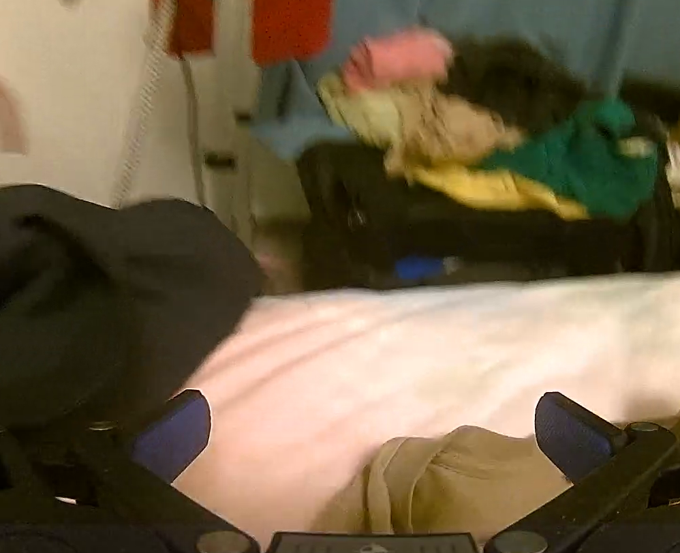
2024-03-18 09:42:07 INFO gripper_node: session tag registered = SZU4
Find the depth of the pale bed sheet at x=438, y=345. Answer in millimetres. Use a full sentence.
The distance from the camera to the pale bed sheet at x=438, y=345 is 310 millimeters.
Estimate the camera's range to pixel x=95, y=110. Answer in millimetres. Use a full sentence.
In camera coordinates, pixel x=95, y=110 has a depth of 1165 millimeters.
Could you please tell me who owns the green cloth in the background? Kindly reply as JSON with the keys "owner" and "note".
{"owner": null, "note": "The photo can't show who owns the green cloth."}
Could you estimate how far pixel x=539, y=229 is from the camera? Answer in millimetres. Use a full sentence.
Pixel x=539, y=229 appears at a camera distance of 849 millimeters.
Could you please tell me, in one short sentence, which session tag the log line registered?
The registered session tag is SZU4.
When you look at this photo, can you tell me which of the two, pixel x=553, y=267 or pixel x=542, y=368, is positioned farther away from the camera that took it? Use a full sentence.
Given pixel x=553, y=267 and pixel x=542, y=368, the farther one from the lens is pixel x=553, y=267.
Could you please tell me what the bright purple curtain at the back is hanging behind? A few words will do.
The curtain is blue, not purple; it's behind the heaped clothes.
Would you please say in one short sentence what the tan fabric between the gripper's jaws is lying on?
The tan fabric is lying on a pale sheet.
